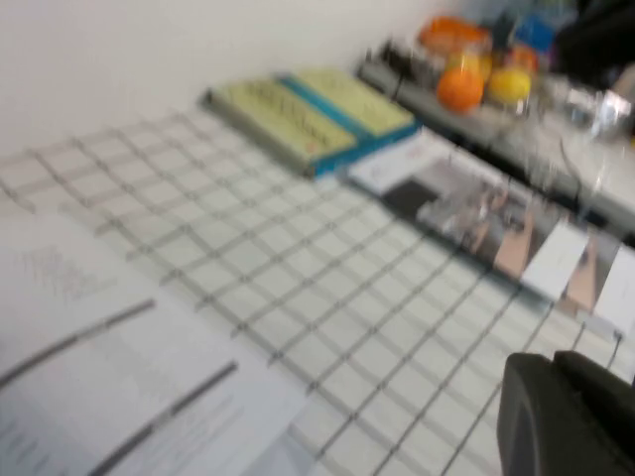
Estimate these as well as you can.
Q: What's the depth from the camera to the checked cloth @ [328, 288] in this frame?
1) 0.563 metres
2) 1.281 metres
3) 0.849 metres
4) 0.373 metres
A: 1
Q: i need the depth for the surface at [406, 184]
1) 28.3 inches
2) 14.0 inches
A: 1
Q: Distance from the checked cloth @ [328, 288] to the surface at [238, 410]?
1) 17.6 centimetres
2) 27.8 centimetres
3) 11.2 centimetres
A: 1
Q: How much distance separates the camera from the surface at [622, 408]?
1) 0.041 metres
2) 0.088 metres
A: 2
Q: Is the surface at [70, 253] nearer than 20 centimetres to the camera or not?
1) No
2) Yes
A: 1
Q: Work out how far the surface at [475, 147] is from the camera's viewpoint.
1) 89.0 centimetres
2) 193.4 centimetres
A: 1
